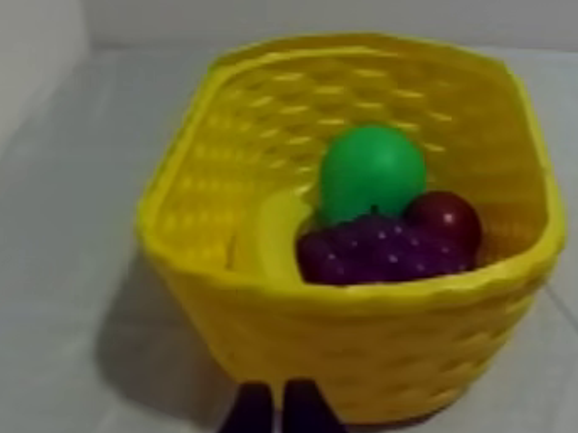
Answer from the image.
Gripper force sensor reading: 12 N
How much distance separates the camera from the banana at (272, 233)? Round it. Approx. 41 centimetres.
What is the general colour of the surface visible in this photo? The surface is a pale grey colour.
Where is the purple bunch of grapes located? Inside the yellow basket
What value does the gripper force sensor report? The gripper force sensor reports a value of 12 N.
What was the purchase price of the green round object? The price of the green round object cannot be determined from the photo.
distance the spot at pixel (214, 307) and the banana at (272, 233)
Round it. Approx. 15 centimetres.
I'd like the distance from the camera to the point at (374, 174). Round it. Approx. 38 centimetres.
how far between the point at (374, 174) and the basket at (368, 354)
Round it. Approx. 14 centimetres.
